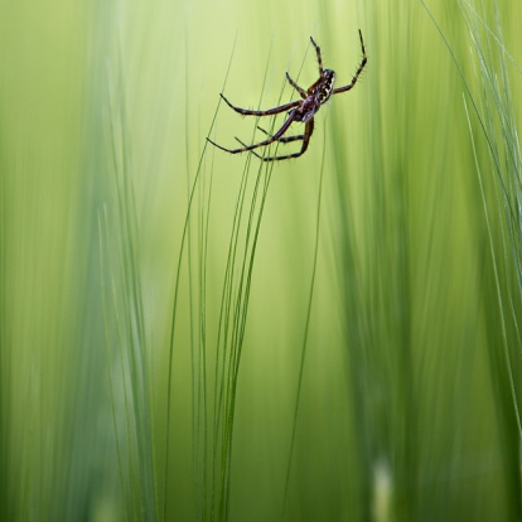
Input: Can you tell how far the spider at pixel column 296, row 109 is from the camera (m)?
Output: The camera is 0.148 metres from the spider at pixel column 296, row 109.
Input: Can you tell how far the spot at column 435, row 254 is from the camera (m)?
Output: The camera is 0.159 metres from the spot at column 435, row 254.
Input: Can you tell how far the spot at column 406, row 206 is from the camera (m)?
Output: The camera is 0.150 metres from the spot at column 406, row 206.
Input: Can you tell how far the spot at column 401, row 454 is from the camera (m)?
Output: The camera is 0.149 metres from the spot at column 401, row 454.
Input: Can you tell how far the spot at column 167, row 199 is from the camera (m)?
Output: The camera is 0.161 metres from the spot at column 167, row 199.
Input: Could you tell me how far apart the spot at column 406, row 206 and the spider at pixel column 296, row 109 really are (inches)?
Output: I get 0.9 inches.
